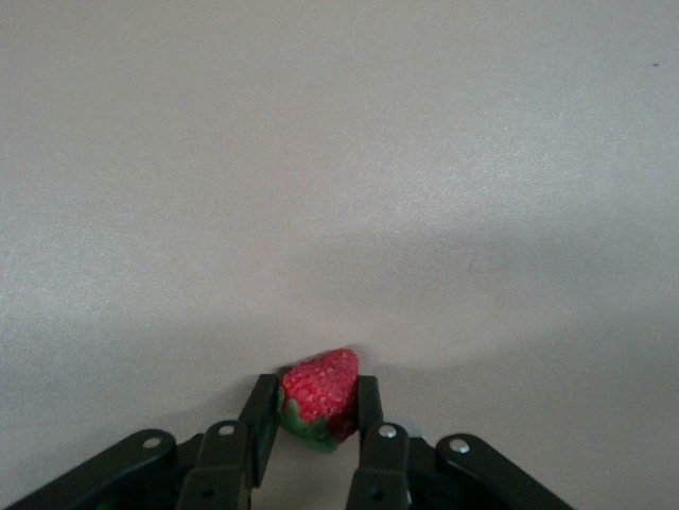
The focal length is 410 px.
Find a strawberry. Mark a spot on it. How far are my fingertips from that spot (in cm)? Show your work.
Where the fingertips would meet: pixel (317, 415), depth ≈ 16.4 cm
Strawberry: pixel (316, 392), depth ≈ 13.8 cm
Ahead = object depth - fingertip depth = 13.8 - 16.4 = -2.6 cm
Right of the fingertips ≈ 0.2 cm
Down from the fingertips ≈ -1.8 cm
Total distance = √(ahead² + right² + down²) = √((-2.6)² + 0.2² + (-1.8)²) = 3.2 cm
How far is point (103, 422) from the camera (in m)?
0.15
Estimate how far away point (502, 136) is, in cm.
17.8
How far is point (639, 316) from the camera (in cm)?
18.5
